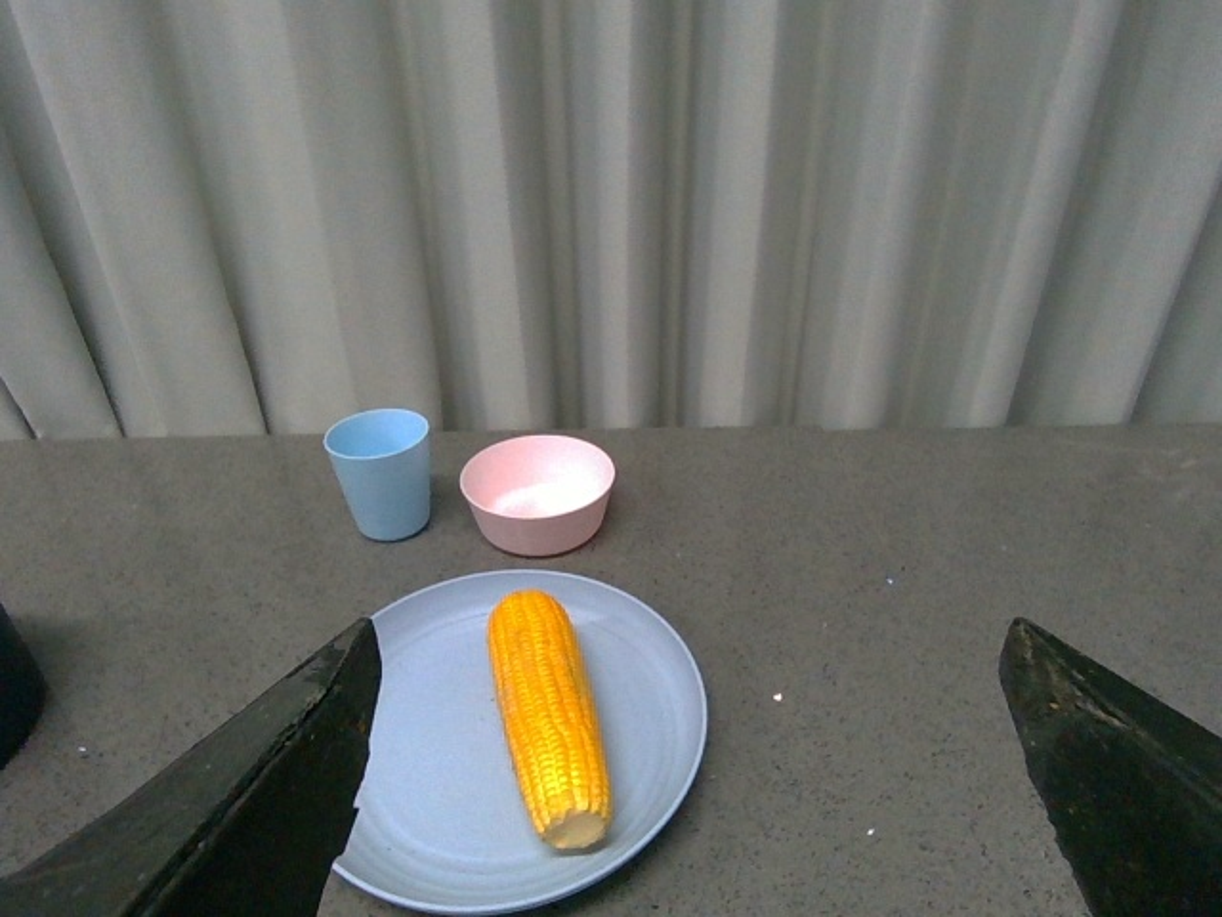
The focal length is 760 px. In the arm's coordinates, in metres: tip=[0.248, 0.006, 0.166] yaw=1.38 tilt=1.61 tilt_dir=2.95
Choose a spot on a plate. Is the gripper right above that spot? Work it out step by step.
Plate: at (443, 841)
Spot straight below the gripper: below the picture
Offset right in the picture ≈ -0.097 m
Offset up in the picture ≈ 0.159 m
Picture right, in the arm's axes = (cos(yaw), sin(yaw)) = (cos(1.38), sin(1.38)) = (0.190, 0.982)
Picture up, in the arm's axes = (-sin(yaw), cos(yaw)) = (-0.982, 0.190)
Move = offset right * picture right + offset up * picture up = -0.097 * (0.190, 0.982) + 0.159 * (-0.982, 0.190) = (-0.175, -0.065) m
Goal = tip + move = (0.248, 0.006) + (-0.175, -0.065) = (0.073, -0.059) m
Distance to move = sqrt((-0.175)^2 + (-0.065)^2) = 0.187 m
Lined up (within 0.02 m)? 0.187 >= 0.02, so no
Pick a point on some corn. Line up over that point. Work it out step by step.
Corn: at (545, 696)
Spot straight below the gripper: below the picture
Offset right in the picture ≈ -0.049 m
Offset up in the picture ≈ 0.211 m
Picture right, in the arm's axes = (cos(yaw), sin(yaw)) = (cos(1.38), sin(1.38)) = (0.190, 0.982)
Picture up, in the arm's axes = (-sin(yaw), cos(yaw)) = (-0.982, 0.190)
Move = offset right * picture right + offset up * picture up = -0.049 * (0.190, 0.982) + 0.211 * (-0.982, 0.190) = (-0.217, -0.008) m
Goal = tip + move = (0.248, 0.006) + (-0.217, -0.008) = (0.031, -0.002) m
Distance to move = sqrt((-0.217)^2 + (-0.008)^2) = 0.217 m
Lined up already (within 0.02 m)? 0.217 >= 0.02, so no
